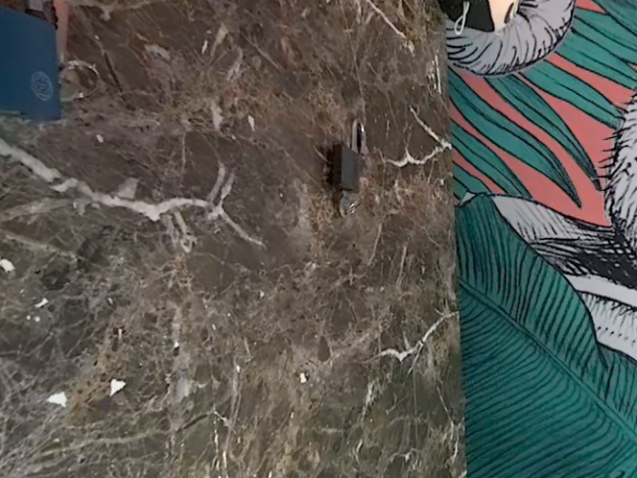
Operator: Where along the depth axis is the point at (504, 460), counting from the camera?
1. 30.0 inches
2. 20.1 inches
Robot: 1
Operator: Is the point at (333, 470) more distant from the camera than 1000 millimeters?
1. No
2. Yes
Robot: 1
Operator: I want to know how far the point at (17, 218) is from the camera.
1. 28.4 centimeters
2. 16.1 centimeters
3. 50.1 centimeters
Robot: 1
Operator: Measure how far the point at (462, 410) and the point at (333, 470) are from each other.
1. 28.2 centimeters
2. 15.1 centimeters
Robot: 1
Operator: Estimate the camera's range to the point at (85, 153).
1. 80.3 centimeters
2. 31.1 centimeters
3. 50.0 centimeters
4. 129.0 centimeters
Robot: 2
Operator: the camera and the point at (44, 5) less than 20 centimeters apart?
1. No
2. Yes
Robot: 1
